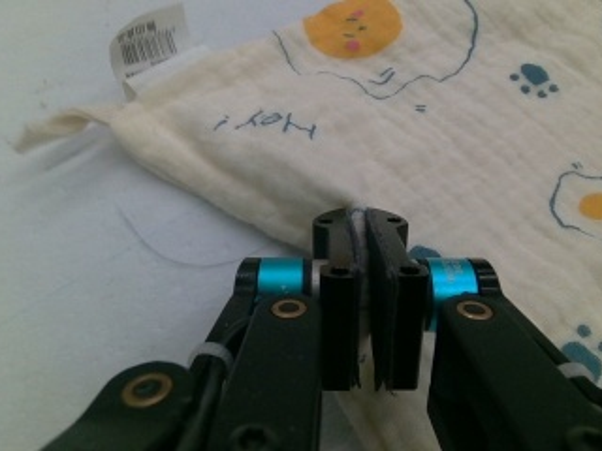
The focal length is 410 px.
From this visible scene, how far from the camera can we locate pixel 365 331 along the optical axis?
3.47 inches

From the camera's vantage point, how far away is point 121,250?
0.12 metres

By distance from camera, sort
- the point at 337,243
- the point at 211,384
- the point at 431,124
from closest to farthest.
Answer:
1. the point at 211,384
2. the point at 337,243
3. the point at 431,124

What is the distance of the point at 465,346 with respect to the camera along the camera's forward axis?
6.2 centimetres

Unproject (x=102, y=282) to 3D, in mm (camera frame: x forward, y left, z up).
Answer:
(115, 55, -16)

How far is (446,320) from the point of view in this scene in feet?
0.23

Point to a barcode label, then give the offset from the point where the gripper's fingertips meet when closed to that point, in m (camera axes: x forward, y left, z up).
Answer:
(147, 47), offset (0.016, 0.062, 0.063)

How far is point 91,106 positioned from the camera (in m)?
0.14

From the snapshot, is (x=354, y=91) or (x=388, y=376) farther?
(x=354, y=91)

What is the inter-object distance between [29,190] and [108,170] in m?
0.03

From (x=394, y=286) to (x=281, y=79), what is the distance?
100mm

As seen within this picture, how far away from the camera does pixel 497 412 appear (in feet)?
0.17

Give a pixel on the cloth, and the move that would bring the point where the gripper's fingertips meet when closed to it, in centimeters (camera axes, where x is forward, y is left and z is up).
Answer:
(529,123), offset (2.1, -6.3, 4.2)

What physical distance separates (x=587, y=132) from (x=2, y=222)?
7.41 inches

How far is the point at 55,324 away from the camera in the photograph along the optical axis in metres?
0.11

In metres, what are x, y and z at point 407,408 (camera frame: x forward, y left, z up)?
(0.082, -0.022, -0.037)

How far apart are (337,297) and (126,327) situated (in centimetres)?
6.3

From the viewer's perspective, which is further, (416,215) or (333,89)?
(333,89)

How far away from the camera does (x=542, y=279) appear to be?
0.11 m
